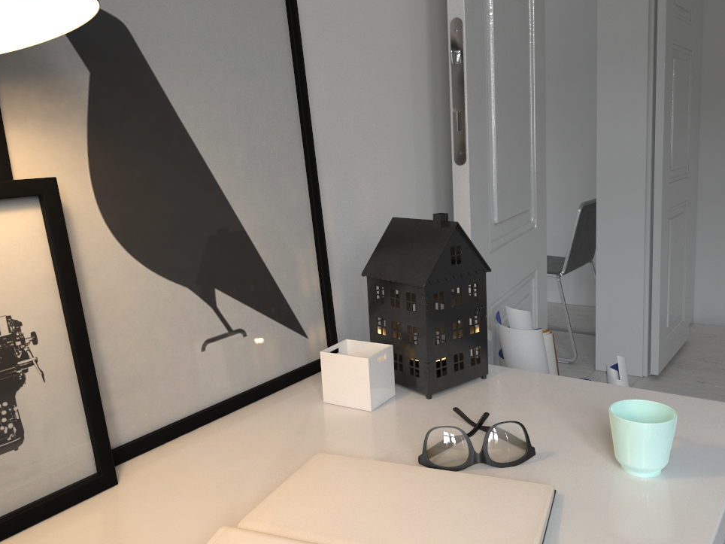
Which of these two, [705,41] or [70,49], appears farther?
[705,41]

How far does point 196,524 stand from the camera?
0.64 m

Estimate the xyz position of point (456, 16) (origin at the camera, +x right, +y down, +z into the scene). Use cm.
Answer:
(17, -47, 123)

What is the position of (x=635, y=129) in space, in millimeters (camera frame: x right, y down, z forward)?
(1199, -624, 2936)

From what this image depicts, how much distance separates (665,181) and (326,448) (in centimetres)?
264

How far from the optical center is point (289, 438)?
816 millimetres

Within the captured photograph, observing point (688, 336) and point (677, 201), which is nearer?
point (677, 201)

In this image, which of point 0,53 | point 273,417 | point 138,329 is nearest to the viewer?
point 0,53

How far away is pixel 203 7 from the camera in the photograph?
34.6 inches

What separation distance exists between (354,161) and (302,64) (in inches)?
10.3

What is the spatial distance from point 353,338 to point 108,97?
67 cm

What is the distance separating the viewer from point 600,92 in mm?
2994

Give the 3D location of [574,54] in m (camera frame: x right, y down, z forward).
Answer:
(1.34, -1.37, 4.22)

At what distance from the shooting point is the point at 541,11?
1.75 m

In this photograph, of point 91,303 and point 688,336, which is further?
point 688,336

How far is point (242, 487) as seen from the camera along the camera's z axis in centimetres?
70

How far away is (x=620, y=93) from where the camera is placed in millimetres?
2945

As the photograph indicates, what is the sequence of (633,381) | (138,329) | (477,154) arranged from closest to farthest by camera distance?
1. (138,329)
2. (477,154)
3. (633,381)

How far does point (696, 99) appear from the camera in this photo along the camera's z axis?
369 cm

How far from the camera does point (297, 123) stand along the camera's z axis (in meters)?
1.03

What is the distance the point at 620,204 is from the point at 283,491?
2.73 metres

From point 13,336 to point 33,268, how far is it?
0.07m

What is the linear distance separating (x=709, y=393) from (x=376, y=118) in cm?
232
